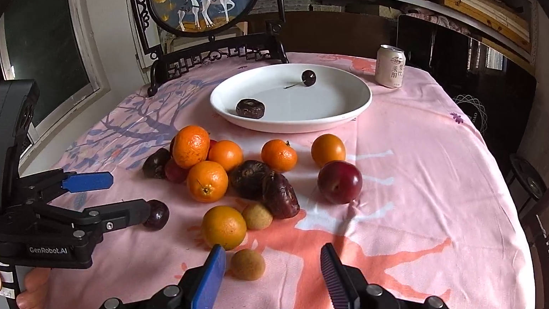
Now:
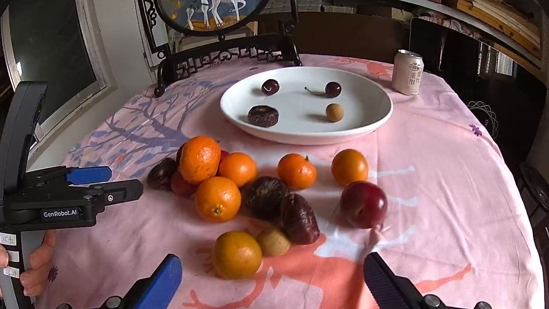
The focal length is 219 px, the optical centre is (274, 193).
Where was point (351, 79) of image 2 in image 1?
[333, 73]
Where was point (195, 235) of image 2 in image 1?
[187, 215]
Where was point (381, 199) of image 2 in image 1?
[355, 176]
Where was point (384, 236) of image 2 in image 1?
[361, 211]
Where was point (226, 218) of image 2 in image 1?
[214, 198]
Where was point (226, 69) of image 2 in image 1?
[216, 68]
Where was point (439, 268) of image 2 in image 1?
[418, 240]
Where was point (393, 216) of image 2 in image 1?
[370, 193]
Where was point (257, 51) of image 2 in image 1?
[246, 50]
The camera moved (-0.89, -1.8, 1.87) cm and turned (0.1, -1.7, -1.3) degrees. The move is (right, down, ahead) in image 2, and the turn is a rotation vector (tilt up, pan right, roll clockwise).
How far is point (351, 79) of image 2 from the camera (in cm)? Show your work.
In image 1: (333, 73)
Lens distortion: too large to triangulate
Depth by eye: about 34.3 cm
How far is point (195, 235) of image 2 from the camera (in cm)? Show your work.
In image 1: (187, 215)
Lens distortion: small
Without the rotation = (187, 215) rotated by (-0.1, 1.7, 1.3) degrees = (194, 213)
Parallax in y = 213 - 235 = -22 px
Pixels from centre = 213 - 193 = 20 px
Depth = (focal length * move down - pixels from centre * move ahead) / parallax = (219 * (-1.8) - 20 * 1.87) / (-22) = (-394.2 - 37.4) / (-22) = -431.6 / (-22) = 19.6 cm
